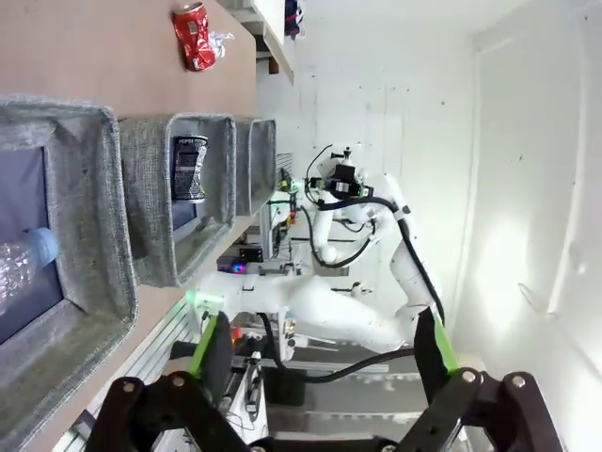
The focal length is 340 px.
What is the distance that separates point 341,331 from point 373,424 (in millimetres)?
2617

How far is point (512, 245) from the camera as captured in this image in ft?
8.072

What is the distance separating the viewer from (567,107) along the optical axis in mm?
1582

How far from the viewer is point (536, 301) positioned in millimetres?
2049

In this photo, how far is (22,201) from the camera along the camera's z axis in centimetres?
22.9

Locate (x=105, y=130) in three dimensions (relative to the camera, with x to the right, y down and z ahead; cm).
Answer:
(-18.2, -9.2, 26.8)

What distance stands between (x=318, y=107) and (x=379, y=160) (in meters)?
0.787

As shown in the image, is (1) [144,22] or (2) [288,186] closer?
(1) [144,22]

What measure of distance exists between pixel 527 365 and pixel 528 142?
1.712m

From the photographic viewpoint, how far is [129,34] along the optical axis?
35.9cm

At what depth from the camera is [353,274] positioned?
3568mm

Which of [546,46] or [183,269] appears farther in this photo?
[546,46]

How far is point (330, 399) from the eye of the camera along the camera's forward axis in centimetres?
314.4

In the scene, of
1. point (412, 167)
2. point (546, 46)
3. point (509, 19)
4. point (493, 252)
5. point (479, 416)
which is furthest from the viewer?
point (412, 167)

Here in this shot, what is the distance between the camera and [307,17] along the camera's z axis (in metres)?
2.899

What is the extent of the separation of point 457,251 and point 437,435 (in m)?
3.733

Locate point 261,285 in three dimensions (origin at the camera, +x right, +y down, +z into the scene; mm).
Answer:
(-122, 156, 957)

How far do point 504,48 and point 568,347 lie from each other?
2379mm

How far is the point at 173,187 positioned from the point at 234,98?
1.270 ft

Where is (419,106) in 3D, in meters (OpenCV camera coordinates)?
(1.127, -1.211, 3.061)

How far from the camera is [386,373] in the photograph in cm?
342.2

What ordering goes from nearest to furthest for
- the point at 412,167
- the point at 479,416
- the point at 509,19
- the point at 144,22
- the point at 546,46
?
1. the point at 479,416
2. the point at 144,22
3. the point at 546,46
4. the point at 509,19
5. the point at 412,167

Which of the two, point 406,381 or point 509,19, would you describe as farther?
point 406,381
